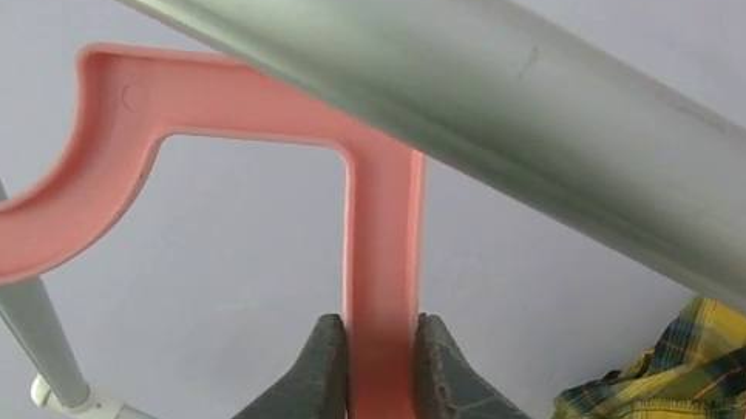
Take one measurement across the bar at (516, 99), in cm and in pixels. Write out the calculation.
Actual span ≈ 2.1 cm
Endpoints: (477, 177), (555, 26)
Span in the image = √((555 − 477)² + (177 − 26)²) = 170 px
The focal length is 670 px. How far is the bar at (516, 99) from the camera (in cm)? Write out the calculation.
Distance = focal length × actual span / span in the image = 670 × 2.1 / 170 = 8.3 cm
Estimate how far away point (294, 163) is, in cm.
62.7
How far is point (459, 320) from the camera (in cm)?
66.6
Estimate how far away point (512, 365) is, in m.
0.680
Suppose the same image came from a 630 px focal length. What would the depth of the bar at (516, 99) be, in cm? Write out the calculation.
Distance = focal length × actual span / span in the image = 630 × 2.1 / 170 = 7.8 cm
